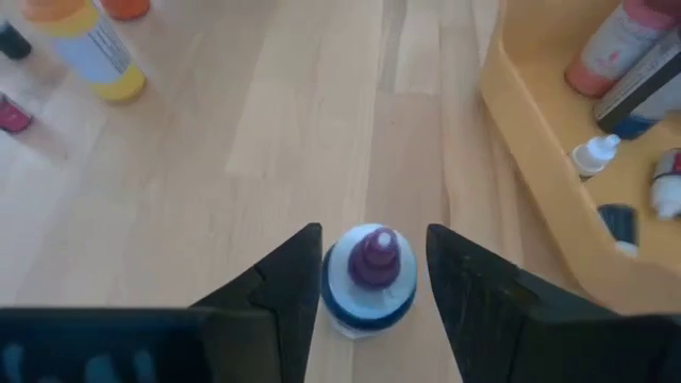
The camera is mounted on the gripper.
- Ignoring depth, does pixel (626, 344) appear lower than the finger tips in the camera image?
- Yes.
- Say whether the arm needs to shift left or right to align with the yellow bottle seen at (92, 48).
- For the yellow bottle seen at (92, 48), it's left.
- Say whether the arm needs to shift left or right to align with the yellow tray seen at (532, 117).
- For the yellow tray seen at (532, 117), it's right.
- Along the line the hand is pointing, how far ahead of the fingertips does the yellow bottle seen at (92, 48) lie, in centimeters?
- 12.0cm or so.
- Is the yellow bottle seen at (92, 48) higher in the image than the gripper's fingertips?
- Yes.
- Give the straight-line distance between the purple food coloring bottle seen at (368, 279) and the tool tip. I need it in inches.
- roughly 0.4in
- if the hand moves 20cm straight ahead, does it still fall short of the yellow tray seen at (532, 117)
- No
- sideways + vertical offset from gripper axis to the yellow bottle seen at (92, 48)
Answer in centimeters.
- Move 15.6cm to the left and 6.3cm up.
